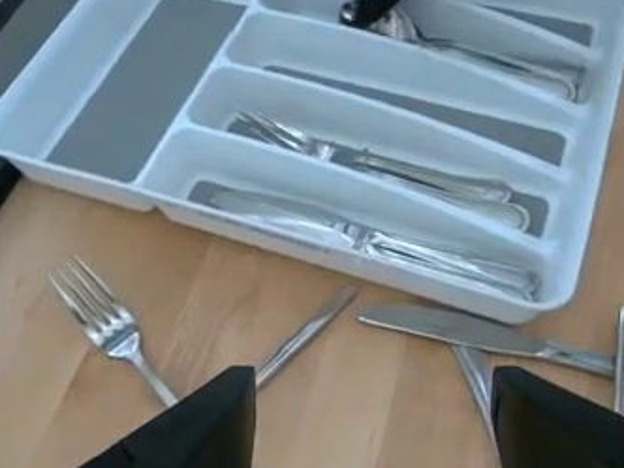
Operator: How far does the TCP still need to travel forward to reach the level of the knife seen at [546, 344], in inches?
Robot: 8.9 inches
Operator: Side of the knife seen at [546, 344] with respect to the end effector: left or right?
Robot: Right
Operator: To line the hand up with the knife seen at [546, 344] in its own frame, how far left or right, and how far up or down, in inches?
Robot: Right: 4.6 inches, down: 3.8 inches
